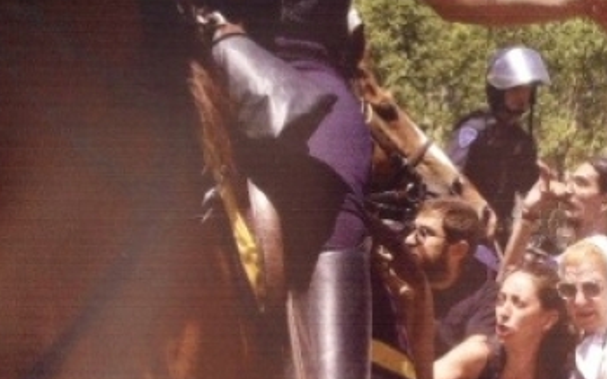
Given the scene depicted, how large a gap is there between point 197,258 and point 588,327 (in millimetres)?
2738

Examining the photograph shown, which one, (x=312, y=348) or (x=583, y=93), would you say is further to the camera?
(x=583, y=93)

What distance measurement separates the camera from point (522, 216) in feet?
20.6

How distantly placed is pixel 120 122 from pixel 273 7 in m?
0.95

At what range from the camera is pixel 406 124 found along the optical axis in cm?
494

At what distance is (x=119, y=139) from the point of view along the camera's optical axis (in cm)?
309

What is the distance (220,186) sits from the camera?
3.21 meters

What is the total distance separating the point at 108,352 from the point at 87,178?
35 centimetres

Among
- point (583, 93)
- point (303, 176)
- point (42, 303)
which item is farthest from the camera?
point (583, 93)

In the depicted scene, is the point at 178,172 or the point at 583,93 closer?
the point at 178,172

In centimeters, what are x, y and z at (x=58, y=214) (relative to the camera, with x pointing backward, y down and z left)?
(-306, 5, 49)

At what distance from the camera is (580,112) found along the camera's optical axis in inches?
360

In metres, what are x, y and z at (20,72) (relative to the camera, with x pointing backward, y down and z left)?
(-3.00, -0.23, 0.55)

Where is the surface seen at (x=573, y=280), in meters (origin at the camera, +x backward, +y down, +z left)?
(-5.59, 0.35, -1.02)

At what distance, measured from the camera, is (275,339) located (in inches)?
136

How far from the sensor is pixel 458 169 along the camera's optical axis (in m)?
5.73

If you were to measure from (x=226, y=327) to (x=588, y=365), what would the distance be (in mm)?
2581

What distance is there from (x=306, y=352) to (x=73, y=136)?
2.63 feet

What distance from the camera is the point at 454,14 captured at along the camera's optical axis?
4064mm

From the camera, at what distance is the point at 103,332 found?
3.06 metres

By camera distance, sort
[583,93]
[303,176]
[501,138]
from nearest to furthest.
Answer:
[303,176] < [501,138] < [583,93]

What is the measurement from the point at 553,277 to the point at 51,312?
3042mm

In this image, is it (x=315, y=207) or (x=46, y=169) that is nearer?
(x=46, y=169)
